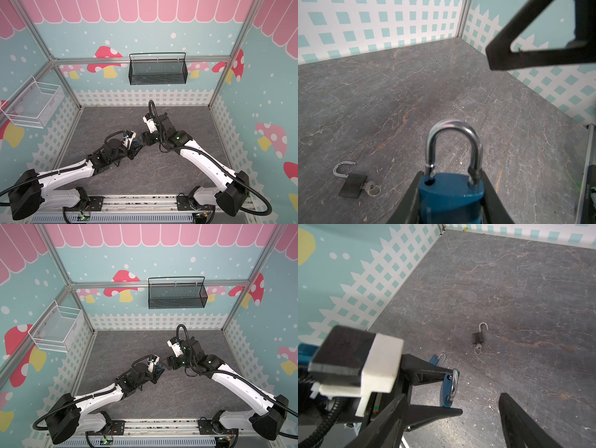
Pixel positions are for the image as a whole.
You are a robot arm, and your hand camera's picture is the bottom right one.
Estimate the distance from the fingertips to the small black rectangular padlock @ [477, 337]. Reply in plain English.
28.2 centimeters from the fingertips.
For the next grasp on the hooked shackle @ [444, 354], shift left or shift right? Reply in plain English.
Going by the photo, left.
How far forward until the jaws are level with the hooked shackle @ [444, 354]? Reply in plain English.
That'd be 25.8 centimeters.
